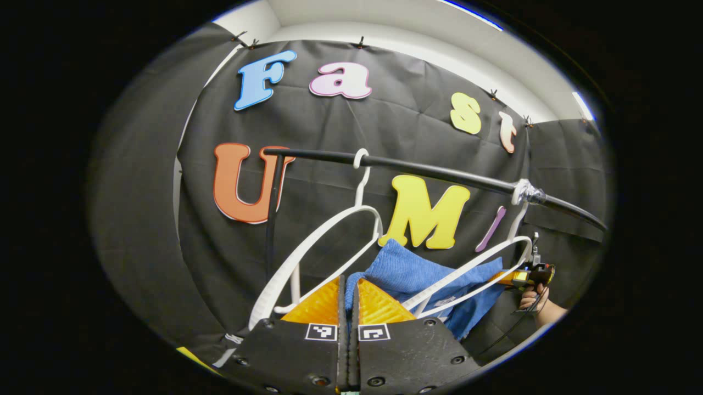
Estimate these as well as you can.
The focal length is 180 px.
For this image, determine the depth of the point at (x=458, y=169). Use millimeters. 537
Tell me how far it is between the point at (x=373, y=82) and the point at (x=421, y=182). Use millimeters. 422
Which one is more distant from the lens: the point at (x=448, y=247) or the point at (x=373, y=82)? point at (x=448, y=247)
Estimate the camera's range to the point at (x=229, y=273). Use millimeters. 514
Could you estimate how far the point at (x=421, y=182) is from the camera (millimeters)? 515
